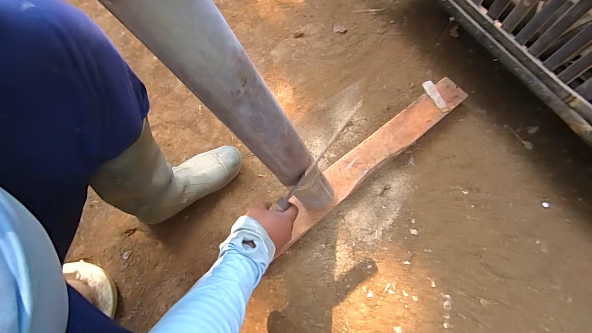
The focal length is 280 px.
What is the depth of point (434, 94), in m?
0.767
